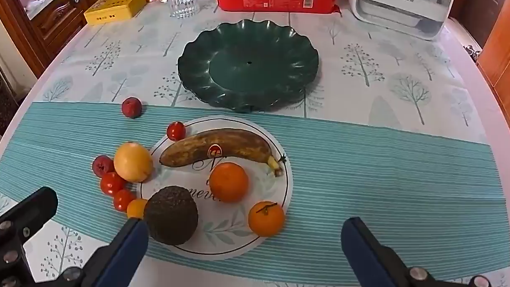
A lid slides in horizontally and hides the orange @ column 228, row 180 only after hiding the small red fruit @ column 101, row 164. From which side of the image does it enter: right or left?
=> left
Moving rightward in the image from the orange @ column 228, row 180, is the gripper heading away from or toward the small red fruit @ column 101, row 164?
=> away from
